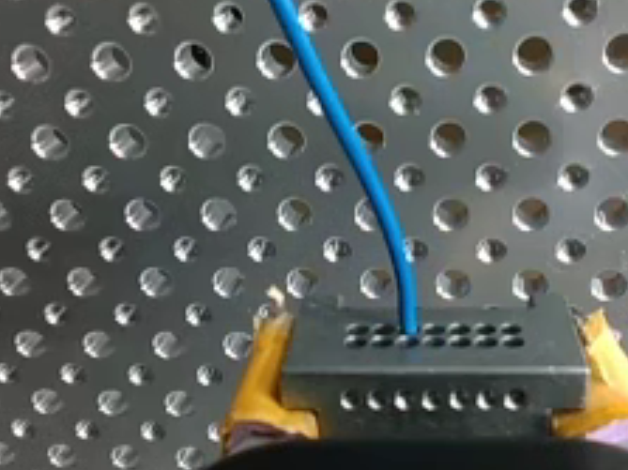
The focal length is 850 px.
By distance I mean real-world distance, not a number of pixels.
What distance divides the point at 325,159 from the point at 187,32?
0.143 feet

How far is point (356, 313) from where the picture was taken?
12.9 centimetres

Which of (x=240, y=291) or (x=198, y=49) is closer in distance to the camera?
(x=198, y=49)

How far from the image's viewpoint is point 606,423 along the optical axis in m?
0.11

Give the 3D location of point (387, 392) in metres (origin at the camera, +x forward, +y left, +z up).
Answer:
(0.114, -0.010, -0.021)

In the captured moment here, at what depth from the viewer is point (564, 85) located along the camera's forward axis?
7.51 inches

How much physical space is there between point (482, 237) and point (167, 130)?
0.273ft

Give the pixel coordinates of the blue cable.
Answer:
(333, 105)

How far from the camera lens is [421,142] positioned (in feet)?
0.67

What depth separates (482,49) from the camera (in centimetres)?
19.1

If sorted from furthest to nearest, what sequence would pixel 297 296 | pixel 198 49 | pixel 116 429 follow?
pixel 116 429
pixel 297 296
pixel 198 49

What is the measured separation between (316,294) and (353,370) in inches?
4.53

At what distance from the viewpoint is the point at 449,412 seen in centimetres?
11.3

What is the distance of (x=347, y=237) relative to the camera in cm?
22.0

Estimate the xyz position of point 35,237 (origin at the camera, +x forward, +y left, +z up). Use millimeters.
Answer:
(238, 74, -1)

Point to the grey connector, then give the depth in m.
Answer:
[432, 356], 0.116 m

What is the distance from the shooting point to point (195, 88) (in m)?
0.21

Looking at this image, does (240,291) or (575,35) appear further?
(240,291)

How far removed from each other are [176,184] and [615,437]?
0.14 meters
